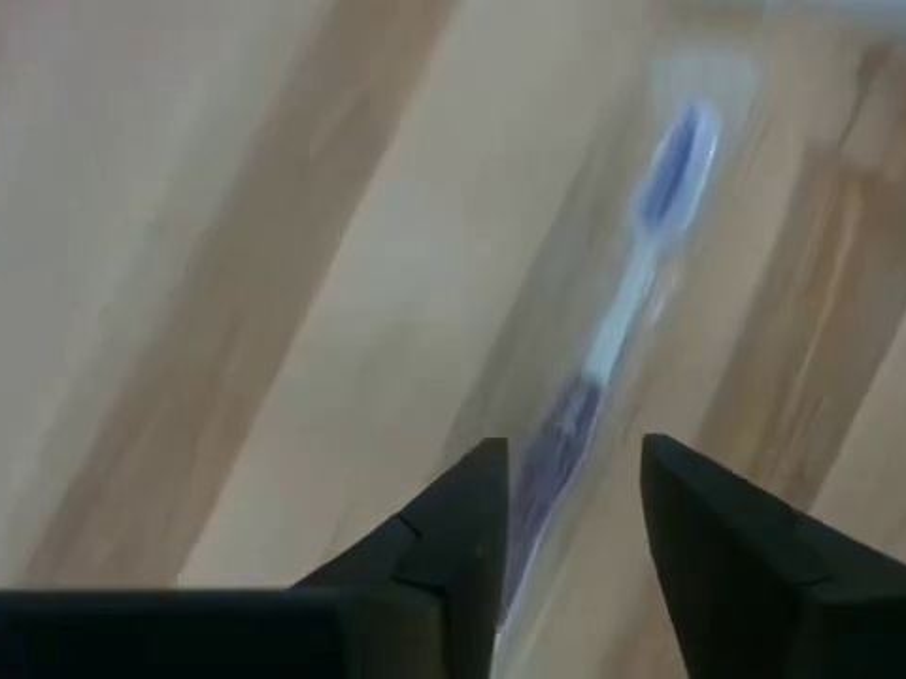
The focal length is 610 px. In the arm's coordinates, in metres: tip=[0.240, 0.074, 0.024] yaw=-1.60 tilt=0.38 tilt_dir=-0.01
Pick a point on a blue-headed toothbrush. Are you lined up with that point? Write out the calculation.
Blue-headed toothbrush: at (625, 321)
Spot straight below the gripper: (568, 429)
Error right in the image ≈ 0.014 m
Error up in the image ≈ 0.025 m
Image right, in the arm's axes = (cos(yaw), sin(yaw)) = (cos(-1.60), sin(-1.60)) = (-0.029, -1.000)
Image up, in the arm's axes = (-sin(yaw), cos(yaw)) = (1.000, -0.029)
Move = error right * image right + error up * image up = 0.014 * (-0.029, -1.000) + 0.025 * (1.000, -0.029) = (0.025, -0.015) m
Target = tip + move = (0.240, 0.074) + (0.025, -0.015) = (0.265, 0.059) m
Length of the move = sqrt(0.025^2 + (-0.015)^2) = 0.029 m
Lined up (within 0.02 m)? 0.029 >= 0.02, so no
